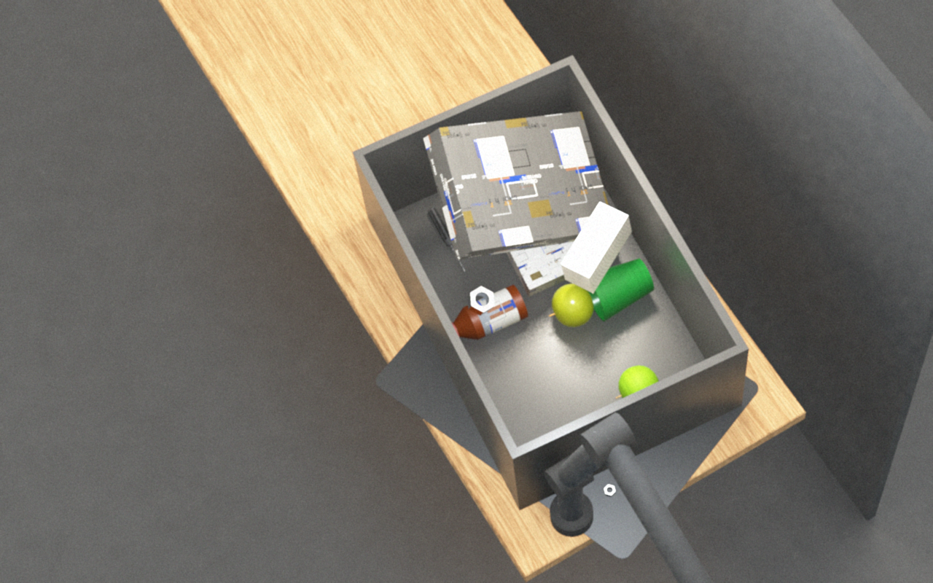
What's the distance to the cup @ (621, 288) from the camera position in cm?
=> 332 centimetres
Please tell me the depth of the block @ (596, 247) as seen from the camera. Measure in cm.
=> 326 centimetres
What's the depth of the spot at (599, 517) in this frame in cm?
=> 323 centimetres
Work out how far the box @ (515, 182) is from the camera's viewpoint. Measure in cm.
=> 327 centimetres
